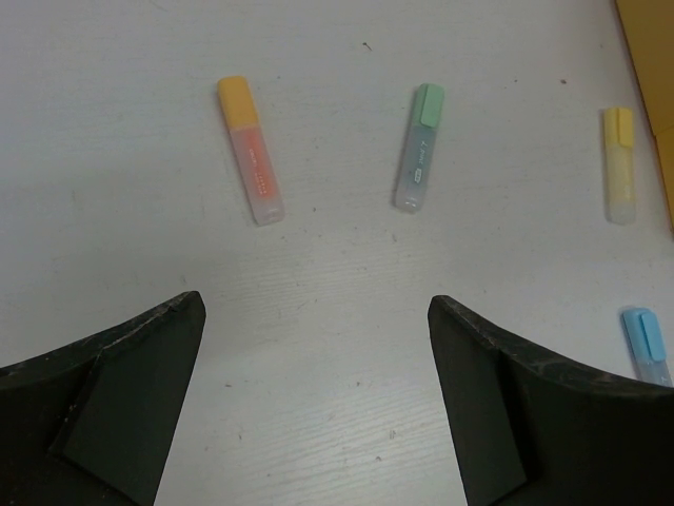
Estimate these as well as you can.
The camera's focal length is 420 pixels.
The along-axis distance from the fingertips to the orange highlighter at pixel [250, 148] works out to 17.9cm.
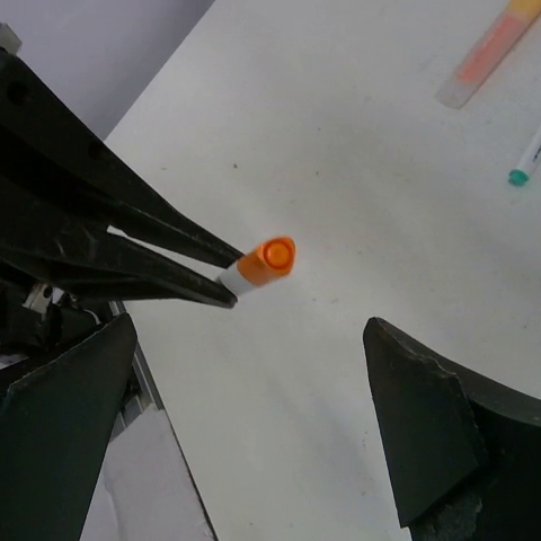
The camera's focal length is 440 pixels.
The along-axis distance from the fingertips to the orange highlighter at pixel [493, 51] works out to 26.3cm.
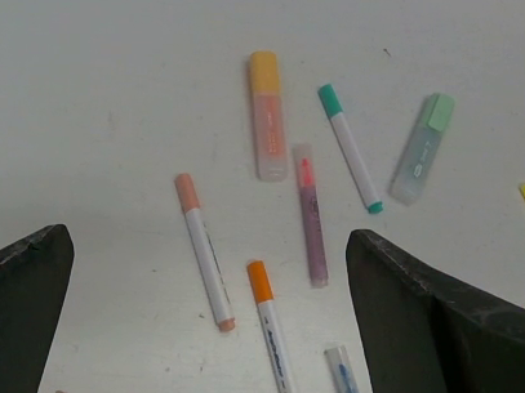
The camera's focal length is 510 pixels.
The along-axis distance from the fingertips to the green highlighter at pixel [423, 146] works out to 22.3cm.
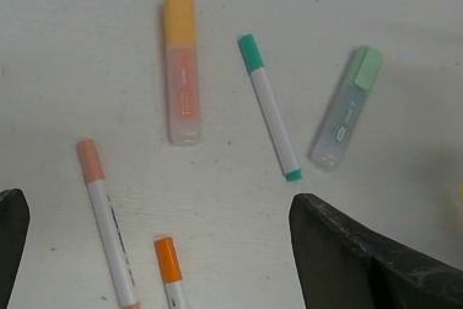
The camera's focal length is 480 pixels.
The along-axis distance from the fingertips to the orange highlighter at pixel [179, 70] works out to 19.3cm.
